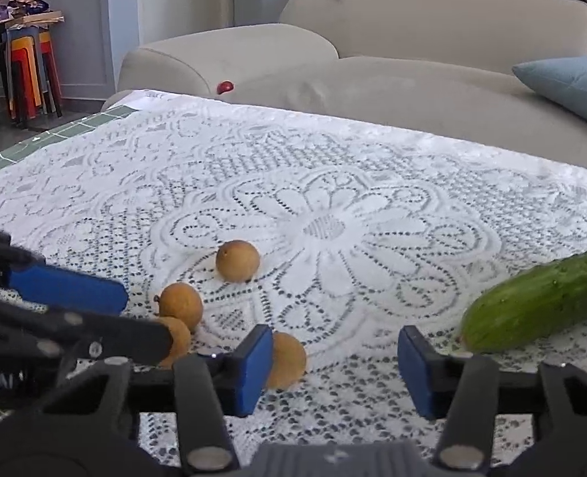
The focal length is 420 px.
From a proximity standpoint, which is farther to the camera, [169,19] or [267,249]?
[169,19]

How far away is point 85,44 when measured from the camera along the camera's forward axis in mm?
2179

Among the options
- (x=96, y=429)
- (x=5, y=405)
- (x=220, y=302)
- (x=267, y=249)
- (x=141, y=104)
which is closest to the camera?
(x=96, y=429)

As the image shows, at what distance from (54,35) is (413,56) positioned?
237.6 centimetres

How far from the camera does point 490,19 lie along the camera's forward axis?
1.008 meters

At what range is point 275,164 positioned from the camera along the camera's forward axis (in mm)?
435

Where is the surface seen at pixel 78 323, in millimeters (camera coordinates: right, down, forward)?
(-72, 28, 128)

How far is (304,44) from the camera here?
1130 mm

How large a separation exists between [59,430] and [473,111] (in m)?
0.671

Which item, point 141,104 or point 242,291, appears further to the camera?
point 141,104

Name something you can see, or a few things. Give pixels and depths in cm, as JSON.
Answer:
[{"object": "green cucumber", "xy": [556, 298], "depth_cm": 18.9}, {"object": "brown fruit", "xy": [287, 358], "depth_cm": 18.3}, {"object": "beige sofa", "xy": [458, 36], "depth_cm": 106.1}]

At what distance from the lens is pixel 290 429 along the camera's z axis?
174 millimetres

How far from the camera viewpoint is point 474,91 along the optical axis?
2.243 feet

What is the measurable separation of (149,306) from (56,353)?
0.487 ft

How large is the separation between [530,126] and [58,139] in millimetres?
709

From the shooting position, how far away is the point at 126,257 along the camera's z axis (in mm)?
293

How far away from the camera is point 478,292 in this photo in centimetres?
24.6

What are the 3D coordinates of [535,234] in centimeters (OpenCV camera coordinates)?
(19.1, -0.3, 30.3)
